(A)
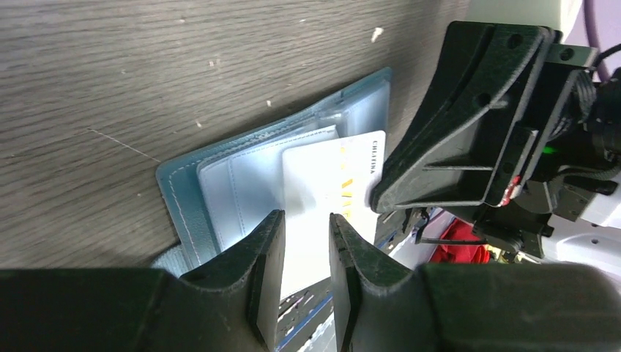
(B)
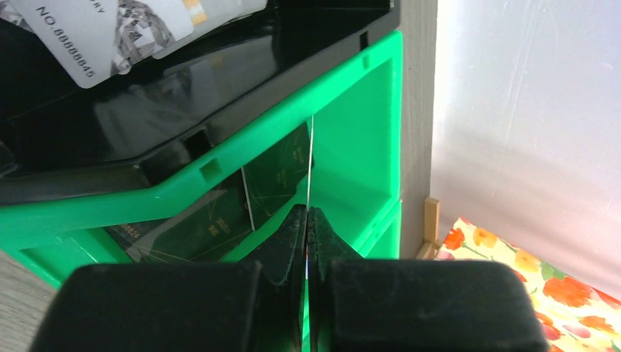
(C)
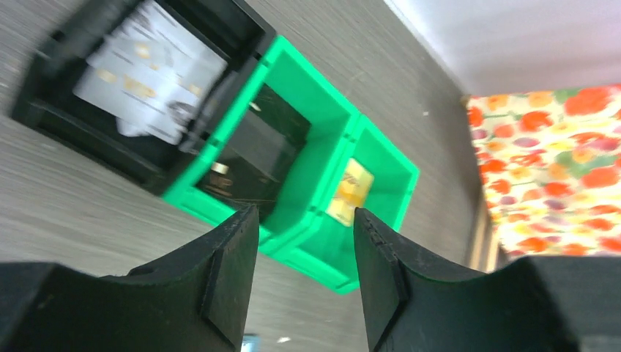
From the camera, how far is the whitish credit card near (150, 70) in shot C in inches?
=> 11.4 inches
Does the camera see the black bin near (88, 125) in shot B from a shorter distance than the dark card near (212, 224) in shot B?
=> Yes
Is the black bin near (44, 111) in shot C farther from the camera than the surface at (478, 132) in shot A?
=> Yes
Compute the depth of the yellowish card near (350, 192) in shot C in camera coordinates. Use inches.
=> 16.8 inches
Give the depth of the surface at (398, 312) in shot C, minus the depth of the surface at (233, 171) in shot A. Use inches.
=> -2.2 inches
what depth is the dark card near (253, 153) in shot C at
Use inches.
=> 13.5 inches
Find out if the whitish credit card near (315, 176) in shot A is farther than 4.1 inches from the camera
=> Yes
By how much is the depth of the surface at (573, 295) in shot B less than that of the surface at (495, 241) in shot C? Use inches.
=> 10.3 inches
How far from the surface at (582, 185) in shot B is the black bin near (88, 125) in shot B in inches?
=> 21.8 inches
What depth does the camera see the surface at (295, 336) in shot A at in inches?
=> 11.9 inches
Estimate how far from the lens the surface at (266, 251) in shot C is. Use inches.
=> 12.9 inches
